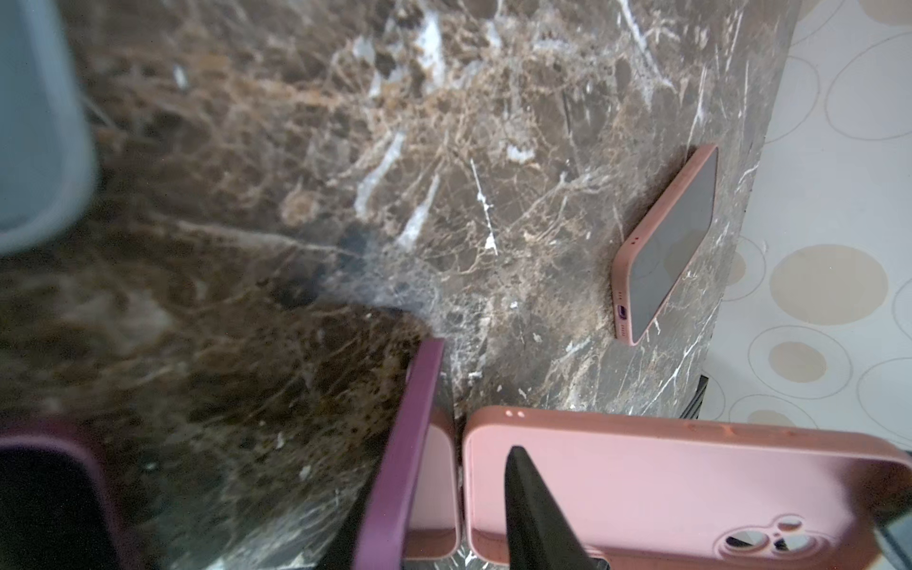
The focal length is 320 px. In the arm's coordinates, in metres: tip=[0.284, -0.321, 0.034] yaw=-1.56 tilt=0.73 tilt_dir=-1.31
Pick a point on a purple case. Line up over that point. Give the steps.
Purple case: at (384, 523)
Spot straight below the gripper: (404, 425)
Offset right in the image ≈ -0.030 m
Offset up in the image ≈ 0.022 m (as if seen from straight overhead; perspective puts the point's pixel below the landing spot)
Image right, in the arm's axes = (cos(yaw), sin(yaw)) = (cos(-1.56), sin(-1.56)) = (0.011, -1.000)
Image up, in the arm's axes = (-sin(yaw), cos(yaw)) = (1.000, 0.011)
Move = offset right × image right + offset up × image up = -0.030 × (0.011, -1.000) + 0.022 × (1.000, 0.011) = (0.022, 0.030) m
Goal = tip + move = (0.284, -0.321) + (0.022, 0.030) = (0.306, -0.291) m
Length of the move = √(0.022² + 0.030²) = 0.037 m
Lined up to begin with (within 0.02 m)? 0.037 ≥ 0.02, so no
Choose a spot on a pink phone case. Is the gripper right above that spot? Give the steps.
Pink phone case: at (657, 485)
Spot straight below the gripper: (404, 425)
Offset right in the image ≈ 0.075 m
Offset up in the image ≈ -0.030 m
Image right, in the arm's axes = (cos(yaw), sin(yaw)) = (cos(-1.56), sin(-1.56)) = (0.011, -1.000)
Image up, in the arm's axes = (-sin(yaw), cos(yaw)) = (1.000, 0.011)
Move = offset right × image right + offset up × image up = 0.075 × (0.011, -1.000) + (-0.030) × (1.000, 0.011) = (-0.029, -0.075) m
Goal = tip + move = (0.284, -0.321) + (-0.029, -0.075) = (0.255, -0.396) m
Length of the move = √((-0.029)² + (-0.075)²) = 0.080 m
Lined up (within 0.02 m)? 0.080 ≥ 0.02, so no
